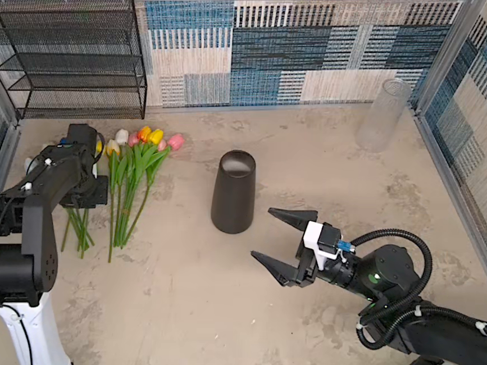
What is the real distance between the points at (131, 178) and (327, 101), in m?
0.638
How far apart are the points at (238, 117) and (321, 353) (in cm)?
66.4
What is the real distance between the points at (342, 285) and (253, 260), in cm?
14.6
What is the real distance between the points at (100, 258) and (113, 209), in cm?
12.5
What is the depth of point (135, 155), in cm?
107.2
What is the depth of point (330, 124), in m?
1.210
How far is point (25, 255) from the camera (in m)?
0.531
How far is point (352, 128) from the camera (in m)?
1.200
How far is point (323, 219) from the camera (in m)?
1.014
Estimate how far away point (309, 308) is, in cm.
87.4
